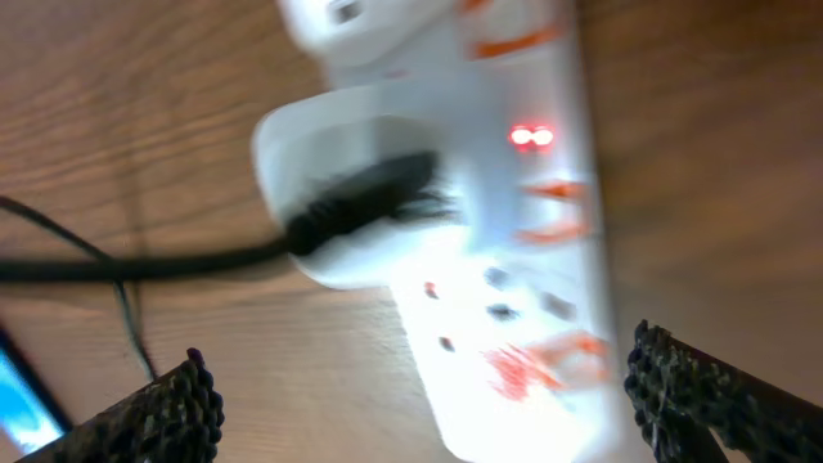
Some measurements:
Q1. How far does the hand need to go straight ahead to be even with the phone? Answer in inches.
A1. 5.8 inches

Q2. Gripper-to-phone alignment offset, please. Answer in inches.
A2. 11.0 inches left / 7.4 inches down

